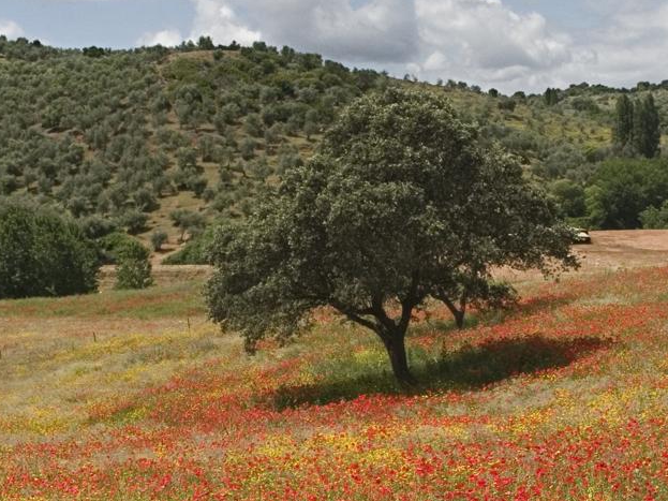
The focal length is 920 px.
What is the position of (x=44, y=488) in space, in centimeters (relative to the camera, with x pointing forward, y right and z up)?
(1600, -490, -405)

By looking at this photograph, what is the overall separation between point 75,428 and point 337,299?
961cm

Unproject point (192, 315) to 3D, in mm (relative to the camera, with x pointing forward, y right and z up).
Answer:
(59779, -9006, -4204)

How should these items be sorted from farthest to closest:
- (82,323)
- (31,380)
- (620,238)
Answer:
(620,238) → (82,323) → (31,380)

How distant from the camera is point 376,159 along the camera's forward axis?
29731 mm

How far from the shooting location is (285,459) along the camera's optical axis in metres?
17.0

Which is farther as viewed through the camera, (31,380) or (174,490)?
(31,380)

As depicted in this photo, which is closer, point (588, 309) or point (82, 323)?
point (588, 309)

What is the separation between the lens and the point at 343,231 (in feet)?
93.4

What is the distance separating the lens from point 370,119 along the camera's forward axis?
101 ft

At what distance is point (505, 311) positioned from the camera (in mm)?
39454

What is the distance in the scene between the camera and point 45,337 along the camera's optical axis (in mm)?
56137

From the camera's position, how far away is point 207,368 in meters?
39.6

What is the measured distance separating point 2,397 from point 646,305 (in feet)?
88.2

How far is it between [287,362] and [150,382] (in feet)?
19.9

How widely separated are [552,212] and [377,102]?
7404mm

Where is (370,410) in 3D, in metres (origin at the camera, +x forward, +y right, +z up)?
(25.40, 1.02, -4.42)

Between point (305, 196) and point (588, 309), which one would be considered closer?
point (305, 196)

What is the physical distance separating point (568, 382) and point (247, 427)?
898 centimetres

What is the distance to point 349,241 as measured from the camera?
28.9m

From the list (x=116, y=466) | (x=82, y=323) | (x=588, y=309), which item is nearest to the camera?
(x=116, y=466)

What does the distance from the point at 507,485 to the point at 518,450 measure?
3437 mm

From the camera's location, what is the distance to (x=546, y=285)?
48298mm
